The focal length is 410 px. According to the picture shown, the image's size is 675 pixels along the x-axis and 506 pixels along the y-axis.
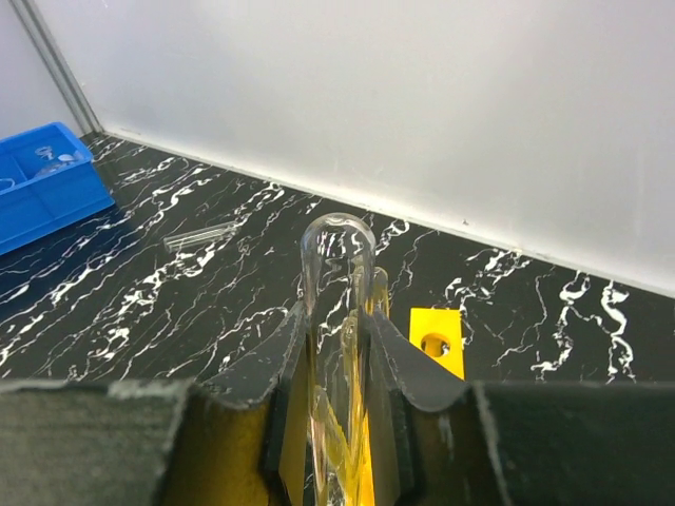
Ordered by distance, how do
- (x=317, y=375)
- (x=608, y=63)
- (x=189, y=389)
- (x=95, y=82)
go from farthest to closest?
(x=95, y=82) > (x=608, y=63) > (x=317, y=375) > (x=189, y=389)

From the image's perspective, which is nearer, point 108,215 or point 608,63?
point 608,63

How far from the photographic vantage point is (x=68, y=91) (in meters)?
0.831

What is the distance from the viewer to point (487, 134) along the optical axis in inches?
17.71

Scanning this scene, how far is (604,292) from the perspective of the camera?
0.442 m

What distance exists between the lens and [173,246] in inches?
22.20

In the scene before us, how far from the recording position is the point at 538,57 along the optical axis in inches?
14.93

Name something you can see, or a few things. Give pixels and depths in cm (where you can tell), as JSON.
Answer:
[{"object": "yellow holed rack", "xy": [435, 344], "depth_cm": 31.3}, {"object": "thin clear glass tube", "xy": [338, 265]}]

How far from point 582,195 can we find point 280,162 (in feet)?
1.396

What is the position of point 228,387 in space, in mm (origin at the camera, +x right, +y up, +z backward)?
(-21, -24, -75)

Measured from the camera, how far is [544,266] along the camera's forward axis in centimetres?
47.7

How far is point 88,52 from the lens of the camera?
0.748m

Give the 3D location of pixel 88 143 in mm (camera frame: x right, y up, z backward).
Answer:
(-516, 231, -833)

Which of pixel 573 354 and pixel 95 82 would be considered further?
pixel 95 82

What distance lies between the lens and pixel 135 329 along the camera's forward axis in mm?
462

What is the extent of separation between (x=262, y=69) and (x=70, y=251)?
0.370m

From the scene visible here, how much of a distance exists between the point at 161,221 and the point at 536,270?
51.2 cm

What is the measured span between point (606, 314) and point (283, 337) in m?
0.428
